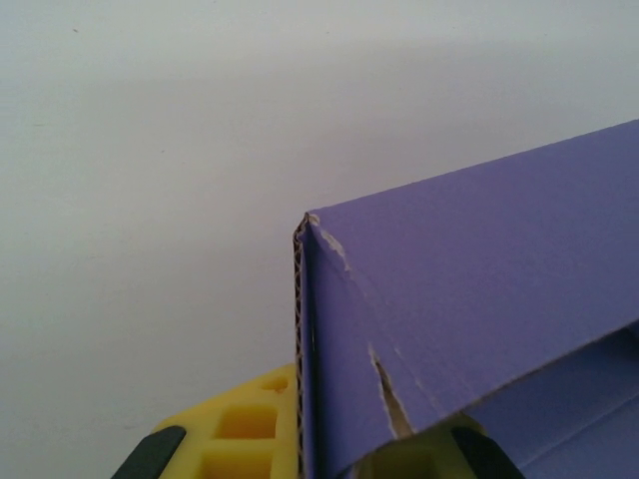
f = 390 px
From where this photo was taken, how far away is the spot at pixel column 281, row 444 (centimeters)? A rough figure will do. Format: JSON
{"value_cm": 6}
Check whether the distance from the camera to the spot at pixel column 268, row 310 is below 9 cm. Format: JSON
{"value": false}
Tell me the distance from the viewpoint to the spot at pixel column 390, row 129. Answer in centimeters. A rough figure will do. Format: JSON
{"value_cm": 20}
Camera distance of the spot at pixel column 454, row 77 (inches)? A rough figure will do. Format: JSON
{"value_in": 9}
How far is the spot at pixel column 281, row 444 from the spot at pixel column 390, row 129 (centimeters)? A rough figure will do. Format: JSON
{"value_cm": 17}
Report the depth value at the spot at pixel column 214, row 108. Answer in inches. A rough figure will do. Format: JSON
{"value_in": 8}
